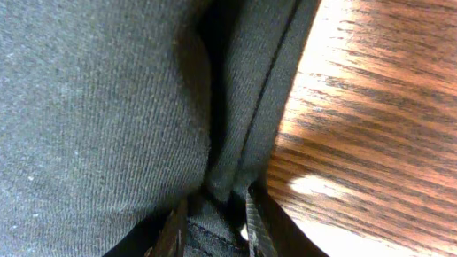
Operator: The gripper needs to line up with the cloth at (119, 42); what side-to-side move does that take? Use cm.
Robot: I'd say 2.7cm left.
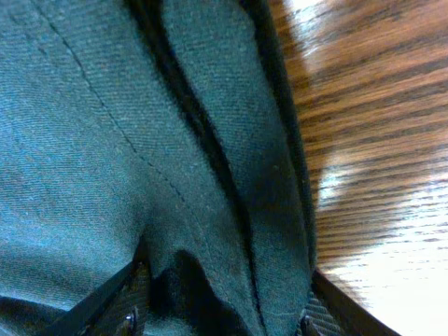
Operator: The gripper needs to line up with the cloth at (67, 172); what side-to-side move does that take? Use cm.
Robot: I'd say 4.4cm left.
